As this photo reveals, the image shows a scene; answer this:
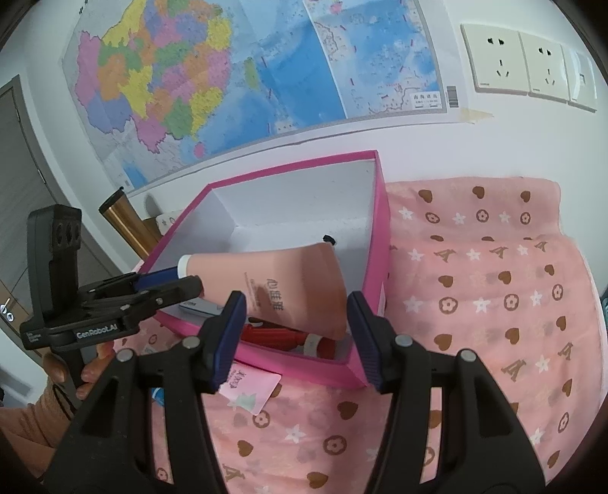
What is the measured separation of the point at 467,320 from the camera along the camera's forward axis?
0.174 meters

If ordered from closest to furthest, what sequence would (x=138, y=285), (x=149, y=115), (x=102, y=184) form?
(x=138, y=285), (x=149, y=115), (x=102, y=184)

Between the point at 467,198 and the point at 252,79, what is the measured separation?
0.334 m

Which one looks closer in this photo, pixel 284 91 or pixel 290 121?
pixel 284 91

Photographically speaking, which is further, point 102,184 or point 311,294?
point 102,184

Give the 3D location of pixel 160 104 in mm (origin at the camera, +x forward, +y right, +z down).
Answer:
(339, -256, -255)

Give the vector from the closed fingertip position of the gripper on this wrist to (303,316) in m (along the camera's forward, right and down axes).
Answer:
(-0.006, 0.004, 0.007)

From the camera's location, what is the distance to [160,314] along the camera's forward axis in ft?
0.666

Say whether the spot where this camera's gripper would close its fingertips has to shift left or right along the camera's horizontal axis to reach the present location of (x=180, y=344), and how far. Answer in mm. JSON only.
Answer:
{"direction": "left", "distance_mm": 43}

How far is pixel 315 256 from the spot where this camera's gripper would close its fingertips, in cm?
2.8

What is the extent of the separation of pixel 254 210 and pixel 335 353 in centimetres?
27.5

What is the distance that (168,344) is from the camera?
0.291 metres

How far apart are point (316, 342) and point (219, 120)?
1.147ft

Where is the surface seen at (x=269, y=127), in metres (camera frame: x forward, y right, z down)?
(0.316, -0.037, -0.163)

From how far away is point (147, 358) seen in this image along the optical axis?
67 millimetres

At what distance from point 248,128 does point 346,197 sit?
183mm

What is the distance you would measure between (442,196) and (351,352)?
24.7 cm

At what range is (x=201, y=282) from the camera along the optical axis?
179 millimetres

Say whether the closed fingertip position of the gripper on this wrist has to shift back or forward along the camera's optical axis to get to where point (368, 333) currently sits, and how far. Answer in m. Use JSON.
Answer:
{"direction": "back", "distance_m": 0.047}

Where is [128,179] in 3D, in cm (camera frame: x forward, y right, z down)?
(55.6, -50.0, -17.6)

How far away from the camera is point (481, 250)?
0.732 ft

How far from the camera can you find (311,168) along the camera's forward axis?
1.000 ft

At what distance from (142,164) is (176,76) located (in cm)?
28.5

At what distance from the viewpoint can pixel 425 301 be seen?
0.210 m

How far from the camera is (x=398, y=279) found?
245mm

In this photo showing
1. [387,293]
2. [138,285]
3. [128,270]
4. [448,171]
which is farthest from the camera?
[128,270]
